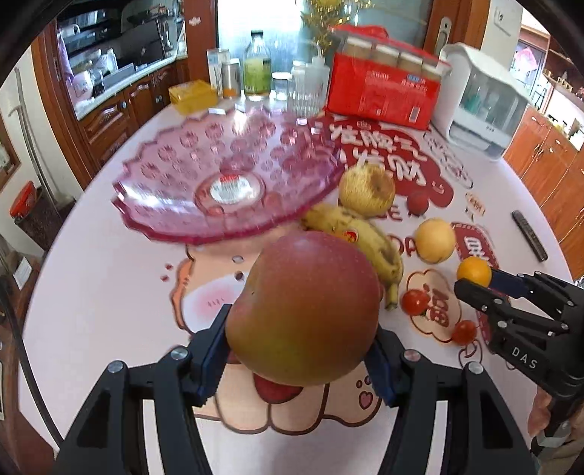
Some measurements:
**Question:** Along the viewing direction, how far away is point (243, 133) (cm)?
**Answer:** ~33.4 centimetres.

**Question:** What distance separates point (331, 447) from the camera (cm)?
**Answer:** ~13.2 centimetres.

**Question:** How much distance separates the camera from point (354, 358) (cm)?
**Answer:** ~7.6 centimetres.

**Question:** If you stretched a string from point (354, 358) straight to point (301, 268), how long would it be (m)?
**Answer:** ~0.040 metres.

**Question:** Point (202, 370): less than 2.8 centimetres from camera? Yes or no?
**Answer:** No.

